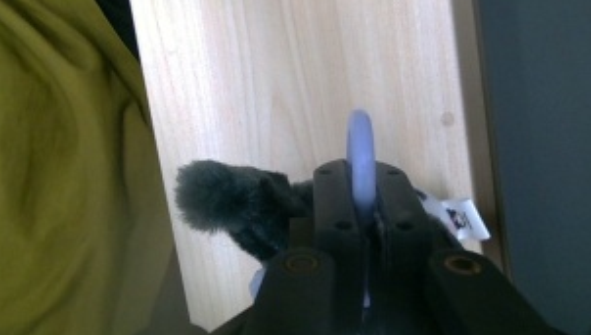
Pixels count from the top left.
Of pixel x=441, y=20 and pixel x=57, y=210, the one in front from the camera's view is pixel x=441, y=20.
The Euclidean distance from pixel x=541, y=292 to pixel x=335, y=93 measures 0.132 m.
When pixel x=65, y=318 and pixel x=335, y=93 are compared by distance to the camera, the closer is pixel x=335, y=93.
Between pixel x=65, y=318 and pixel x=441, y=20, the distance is 0.326 m.
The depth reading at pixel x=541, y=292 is 0.186 m.
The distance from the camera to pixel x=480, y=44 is 0.180 m.
